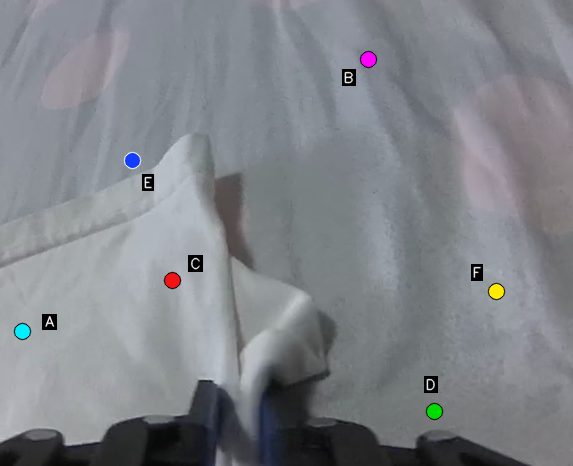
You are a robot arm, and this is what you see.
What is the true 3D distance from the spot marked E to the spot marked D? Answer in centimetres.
Around 16.2 centimetres.
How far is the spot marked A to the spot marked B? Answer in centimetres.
Around 18.4 centimetres.
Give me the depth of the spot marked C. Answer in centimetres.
Around 18.0 centimetres.
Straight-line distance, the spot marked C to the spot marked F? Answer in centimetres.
Around 10.7 centimetres.
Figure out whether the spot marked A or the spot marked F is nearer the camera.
The spot marked F.
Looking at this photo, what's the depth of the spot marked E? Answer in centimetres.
Around 22.6 centimetres.
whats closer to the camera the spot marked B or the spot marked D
The spot marked D.
